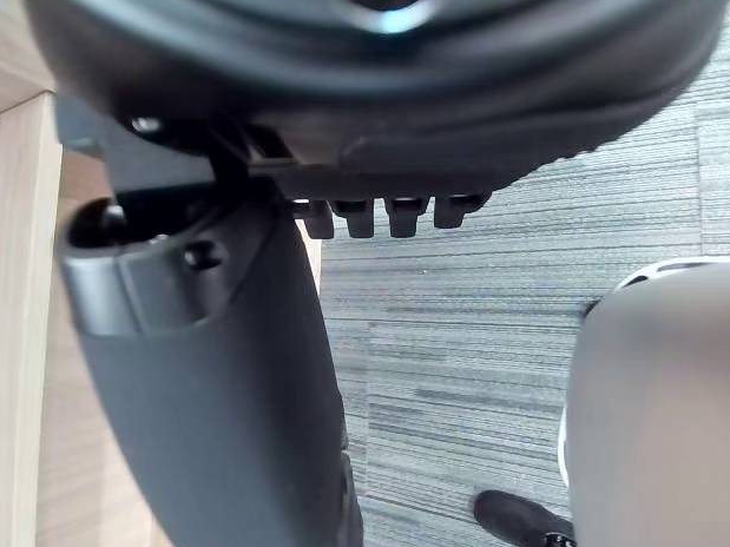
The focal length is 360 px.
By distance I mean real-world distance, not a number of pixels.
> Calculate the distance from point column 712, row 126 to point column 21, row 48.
about 77.4 cm
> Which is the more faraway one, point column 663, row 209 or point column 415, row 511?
point column 415, row 511
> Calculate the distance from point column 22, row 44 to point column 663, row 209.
about 72.2 cm
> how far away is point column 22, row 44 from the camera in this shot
about 25.5 cm
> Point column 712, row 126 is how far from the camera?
about 48.5 cm
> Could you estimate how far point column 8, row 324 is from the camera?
about 32.5 cm
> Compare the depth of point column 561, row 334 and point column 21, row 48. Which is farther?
point column 561, row 334
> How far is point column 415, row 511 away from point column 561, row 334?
about 39.1 cm
